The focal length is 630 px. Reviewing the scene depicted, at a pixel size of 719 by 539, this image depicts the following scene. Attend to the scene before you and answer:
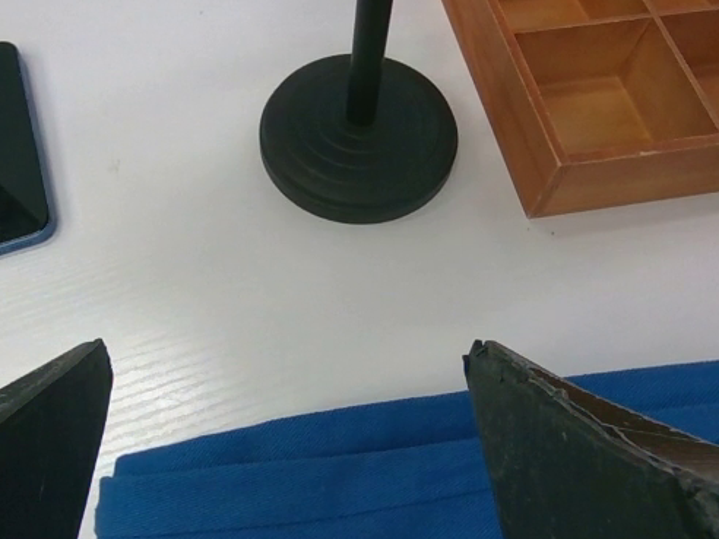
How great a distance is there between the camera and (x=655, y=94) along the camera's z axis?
375mm

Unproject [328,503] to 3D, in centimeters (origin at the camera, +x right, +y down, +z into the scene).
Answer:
(-1.3, 9.3, 24.9)

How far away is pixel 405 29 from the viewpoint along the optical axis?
41.7 centimetres

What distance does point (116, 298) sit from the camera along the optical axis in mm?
312

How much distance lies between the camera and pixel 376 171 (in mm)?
344

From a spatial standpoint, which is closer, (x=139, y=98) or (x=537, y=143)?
(x=537, y=143)

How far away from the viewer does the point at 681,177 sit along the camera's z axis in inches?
13.84

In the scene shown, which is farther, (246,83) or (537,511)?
(246,83)

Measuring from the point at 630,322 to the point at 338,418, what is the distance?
16.3 centimetres

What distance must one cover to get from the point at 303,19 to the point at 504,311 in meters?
0.23

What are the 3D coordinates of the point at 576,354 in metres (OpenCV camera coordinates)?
(0.106, 0.042, 0.322)

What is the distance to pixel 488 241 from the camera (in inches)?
13.69

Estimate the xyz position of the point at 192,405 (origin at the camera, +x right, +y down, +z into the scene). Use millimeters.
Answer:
(-80, 64, 292)

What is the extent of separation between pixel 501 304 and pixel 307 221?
111 millimetres

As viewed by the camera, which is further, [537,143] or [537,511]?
[537,143]

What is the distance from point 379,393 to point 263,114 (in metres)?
0.17

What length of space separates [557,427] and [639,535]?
0.03m

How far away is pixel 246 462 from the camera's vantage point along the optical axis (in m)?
0.25

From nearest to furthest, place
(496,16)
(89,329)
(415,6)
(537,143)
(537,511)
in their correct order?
(537,511)
(89,329)
(537,143)
(496,16)
(415,6)

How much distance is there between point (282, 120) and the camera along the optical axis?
0.36 meters

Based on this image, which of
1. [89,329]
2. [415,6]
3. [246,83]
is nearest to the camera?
[89,329]

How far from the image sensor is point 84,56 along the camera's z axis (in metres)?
0.39
